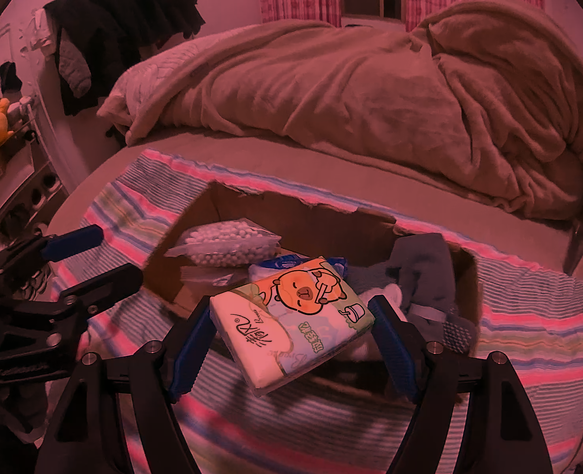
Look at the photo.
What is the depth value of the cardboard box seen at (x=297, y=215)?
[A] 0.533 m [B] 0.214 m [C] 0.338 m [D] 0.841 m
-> [B]
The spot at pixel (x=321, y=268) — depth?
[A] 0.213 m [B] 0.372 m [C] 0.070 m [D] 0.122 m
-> [D]
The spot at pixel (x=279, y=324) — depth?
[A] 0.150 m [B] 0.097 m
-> [B]
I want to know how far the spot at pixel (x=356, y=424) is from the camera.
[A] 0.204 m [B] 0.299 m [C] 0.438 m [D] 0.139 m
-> [D]
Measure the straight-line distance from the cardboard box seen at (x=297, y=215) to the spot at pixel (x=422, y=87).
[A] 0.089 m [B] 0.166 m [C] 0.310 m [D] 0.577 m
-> [C]
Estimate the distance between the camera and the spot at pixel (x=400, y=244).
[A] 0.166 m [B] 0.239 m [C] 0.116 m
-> [A]
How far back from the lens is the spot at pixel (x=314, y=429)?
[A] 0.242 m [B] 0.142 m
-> [B]
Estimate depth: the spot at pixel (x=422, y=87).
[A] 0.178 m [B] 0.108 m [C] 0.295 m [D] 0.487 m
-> [C]
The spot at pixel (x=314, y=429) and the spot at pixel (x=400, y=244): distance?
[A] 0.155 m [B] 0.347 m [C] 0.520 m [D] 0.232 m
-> [A]
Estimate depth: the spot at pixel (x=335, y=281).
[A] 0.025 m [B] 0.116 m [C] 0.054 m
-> [B]
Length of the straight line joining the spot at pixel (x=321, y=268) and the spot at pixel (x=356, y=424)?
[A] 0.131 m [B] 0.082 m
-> [A]
